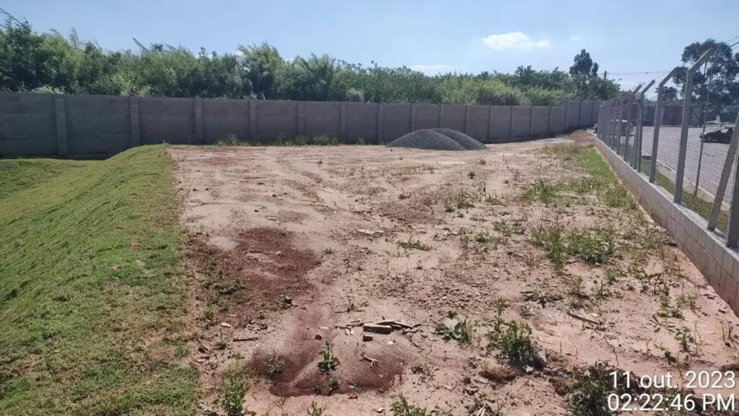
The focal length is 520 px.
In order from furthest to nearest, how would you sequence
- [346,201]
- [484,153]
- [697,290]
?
[484,153] > [346,201] > [697,290]

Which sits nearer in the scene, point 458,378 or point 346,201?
point 458,378

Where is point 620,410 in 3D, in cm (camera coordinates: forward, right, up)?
(324, 155, -125)

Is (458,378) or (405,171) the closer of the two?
(458,378)

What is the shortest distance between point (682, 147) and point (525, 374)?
440 cm

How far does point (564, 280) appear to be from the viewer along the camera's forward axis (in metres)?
5.57

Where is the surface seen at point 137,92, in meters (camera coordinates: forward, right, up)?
(26.56, -11.79, 5.86)

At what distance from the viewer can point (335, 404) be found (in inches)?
132

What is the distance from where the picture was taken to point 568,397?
135 inches

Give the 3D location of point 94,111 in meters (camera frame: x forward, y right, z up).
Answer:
(19.86, -10.42, 3.67)

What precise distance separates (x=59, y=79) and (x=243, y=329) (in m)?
26.3

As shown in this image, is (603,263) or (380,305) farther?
(603,263)

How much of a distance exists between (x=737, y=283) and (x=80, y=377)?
5315mm

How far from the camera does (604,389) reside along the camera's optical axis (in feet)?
11.1

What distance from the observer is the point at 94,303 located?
4.45 metres

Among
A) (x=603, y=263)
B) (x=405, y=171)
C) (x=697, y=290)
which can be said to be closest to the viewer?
(x=697, y=290)

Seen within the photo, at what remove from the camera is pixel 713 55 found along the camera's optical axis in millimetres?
5941

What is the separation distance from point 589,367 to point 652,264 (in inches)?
117

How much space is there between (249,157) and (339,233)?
10.2 meters

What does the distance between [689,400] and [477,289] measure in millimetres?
2242

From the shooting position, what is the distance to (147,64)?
30.3m

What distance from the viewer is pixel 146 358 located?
145 inches

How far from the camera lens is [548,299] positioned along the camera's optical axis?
5.06 metres
